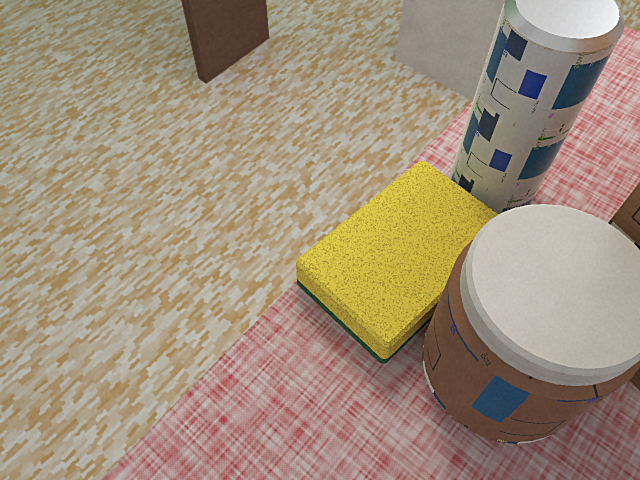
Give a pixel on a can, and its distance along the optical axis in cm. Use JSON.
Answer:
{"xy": [532, 94], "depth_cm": 26.3}

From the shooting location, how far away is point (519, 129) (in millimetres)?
282

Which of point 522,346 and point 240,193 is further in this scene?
point 240,193

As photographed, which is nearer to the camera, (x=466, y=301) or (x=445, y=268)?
(x=466, y=301)

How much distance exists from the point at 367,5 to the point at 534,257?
1893 mm

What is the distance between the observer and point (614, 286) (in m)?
0.22

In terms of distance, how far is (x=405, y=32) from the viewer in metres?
1.68

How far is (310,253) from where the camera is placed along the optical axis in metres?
0.31

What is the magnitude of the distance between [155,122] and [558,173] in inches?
56.57

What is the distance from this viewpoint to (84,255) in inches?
54.50

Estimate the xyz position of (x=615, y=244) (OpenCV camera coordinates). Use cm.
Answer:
(12.0, 0.2, 22.9)

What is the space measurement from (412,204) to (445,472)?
143 mm

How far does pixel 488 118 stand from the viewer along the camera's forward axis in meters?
0.29

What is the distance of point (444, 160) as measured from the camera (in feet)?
1.24

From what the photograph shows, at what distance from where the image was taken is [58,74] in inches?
68.27

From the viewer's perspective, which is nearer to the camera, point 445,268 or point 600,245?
point 600,245

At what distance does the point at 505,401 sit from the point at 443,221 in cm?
11.6

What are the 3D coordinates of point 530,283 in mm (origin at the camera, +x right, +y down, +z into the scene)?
(82, 17, 219)
